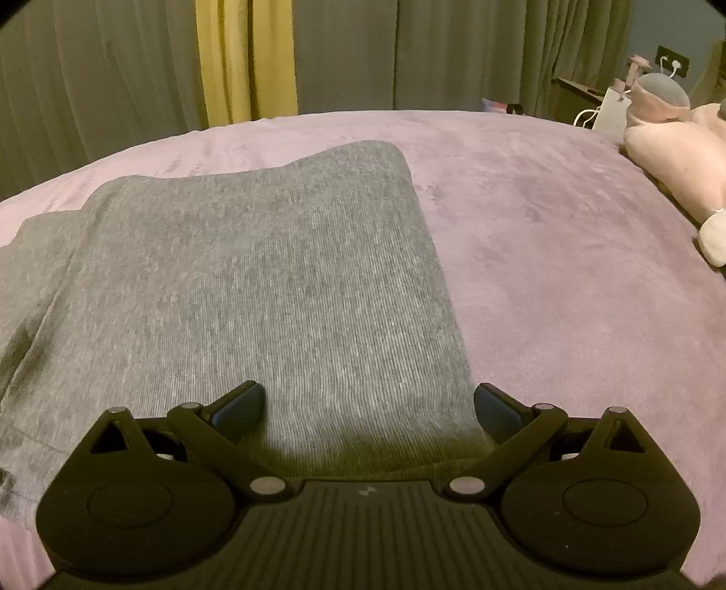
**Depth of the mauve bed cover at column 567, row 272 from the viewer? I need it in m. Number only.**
0.203

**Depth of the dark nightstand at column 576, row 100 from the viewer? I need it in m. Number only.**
0.850

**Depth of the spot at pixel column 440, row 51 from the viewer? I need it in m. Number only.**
0.842

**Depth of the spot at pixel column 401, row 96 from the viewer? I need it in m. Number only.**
0.950

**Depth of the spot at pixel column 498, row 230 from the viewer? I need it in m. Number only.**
0.228

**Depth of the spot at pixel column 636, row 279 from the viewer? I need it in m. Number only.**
0.201

